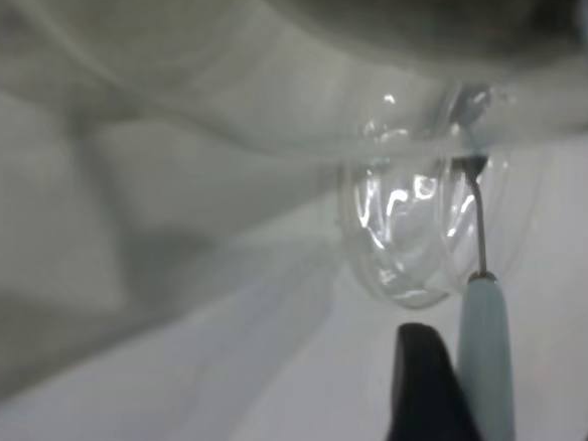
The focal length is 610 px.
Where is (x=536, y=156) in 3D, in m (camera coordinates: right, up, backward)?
(0.107, 0.028, -0.273)

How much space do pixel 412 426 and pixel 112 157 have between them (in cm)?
6.9

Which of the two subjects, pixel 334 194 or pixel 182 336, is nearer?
pixel 182 336

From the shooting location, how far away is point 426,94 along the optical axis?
0.189 m

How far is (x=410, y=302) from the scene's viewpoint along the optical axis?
0.208 metres

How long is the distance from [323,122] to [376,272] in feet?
0.181

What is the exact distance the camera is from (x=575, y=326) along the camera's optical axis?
0.380m

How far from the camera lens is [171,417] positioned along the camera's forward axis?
0.135 meters

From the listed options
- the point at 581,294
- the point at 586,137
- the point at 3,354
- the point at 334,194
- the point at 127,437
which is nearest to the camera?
the point at 3,354

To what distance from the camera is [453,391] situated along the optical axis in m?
0.099

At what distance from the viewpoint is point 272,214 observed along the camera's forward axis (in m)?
0.148

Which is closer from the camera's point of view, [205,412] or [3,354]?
[3,354]

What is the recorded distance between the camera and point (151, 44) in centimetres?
11.4

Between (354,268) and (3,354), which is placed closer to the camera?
(3,354)

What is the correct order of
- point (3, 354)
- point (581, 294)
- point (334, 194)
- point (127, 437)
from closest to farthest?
point (3, 354)
point (127, 437)
point (334, 194)
point (581, 294)

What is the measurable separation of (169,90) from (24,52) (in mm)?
28

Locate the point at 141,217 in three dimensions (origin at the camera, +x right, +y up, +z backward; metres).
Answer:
(-0.029, 0.000, -0.119)

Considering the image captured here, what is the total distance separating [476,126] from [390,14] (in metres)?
0.068

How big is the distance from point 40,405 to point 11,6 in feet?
0.220

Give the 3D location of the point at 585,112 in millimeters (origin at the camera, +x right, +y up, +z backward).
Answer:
(145, 54, -310)

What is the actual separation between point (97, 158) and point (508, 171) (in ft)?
0.616

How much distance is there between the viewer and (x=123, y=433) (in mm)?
125

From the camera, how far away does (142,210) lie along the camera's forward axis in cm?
11.9
